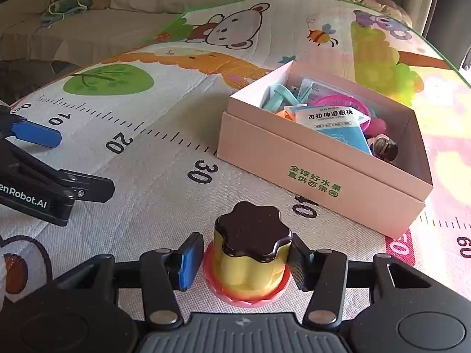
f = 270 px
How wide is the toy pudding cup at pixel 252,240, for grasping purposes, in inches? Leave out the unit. 1.4
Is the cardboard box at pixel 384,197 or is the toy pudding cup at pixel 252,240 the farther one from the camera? cardboard box
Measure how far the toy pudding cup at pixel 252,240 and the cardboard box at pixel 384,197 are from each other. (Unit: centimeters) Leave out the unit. 14.3
